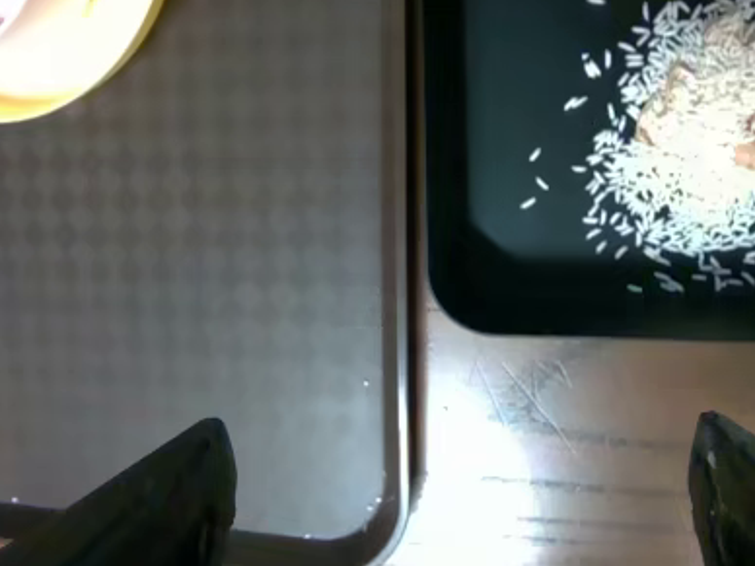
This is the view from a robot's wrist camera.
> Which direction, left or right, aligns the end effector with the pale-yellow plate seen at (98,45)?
left
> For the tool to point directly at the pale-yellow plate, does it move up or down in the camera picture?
up
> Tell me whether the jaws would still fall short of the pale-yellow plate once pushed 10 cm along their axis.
yes
